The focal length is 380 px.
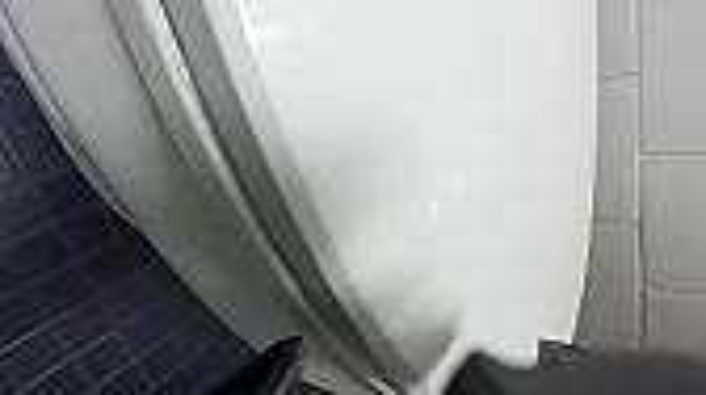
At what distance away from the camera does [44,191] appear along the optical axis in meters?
0.436

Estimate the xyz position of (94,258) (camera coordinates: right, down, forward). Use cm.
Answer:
(-31.7, 6.3, 46.9)

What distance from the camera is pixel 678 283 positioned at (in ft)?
1.278

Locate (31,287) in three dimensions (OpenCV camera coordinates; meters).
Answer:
(-0.360, 0.091, 0.425)

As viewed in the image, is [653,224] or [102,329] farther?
[102,329]

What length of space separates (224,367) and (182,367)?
0.227 ft

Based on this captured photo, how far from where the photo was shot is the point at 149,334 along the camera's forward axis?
51.3 centimetres

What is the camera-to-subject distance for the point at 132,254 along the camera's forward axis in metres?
0.499

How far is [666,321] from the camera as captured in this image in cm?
41.4

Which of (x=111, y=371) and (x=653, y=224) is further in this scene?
(x=111, y=371)

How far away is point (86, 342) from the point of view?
1.511 ft

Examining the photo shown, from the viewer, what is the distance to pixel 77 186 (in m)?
0.456

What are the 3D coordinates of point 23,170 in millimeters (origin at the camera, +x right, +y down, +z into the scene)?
(-368, -43, 423)

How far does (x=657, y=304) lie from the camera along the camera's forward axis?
413 millimetres

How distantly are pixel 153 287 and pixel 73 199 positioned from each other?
0.495 feet

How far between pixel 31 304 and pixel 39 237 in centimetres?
7.6

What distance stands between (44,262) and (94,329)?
0.101m

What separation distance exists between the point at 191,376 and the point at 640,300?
59.5 cm

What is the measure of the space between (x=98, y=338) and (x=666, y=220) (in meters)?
0.659

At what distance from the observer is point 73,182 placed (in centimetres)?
45.4
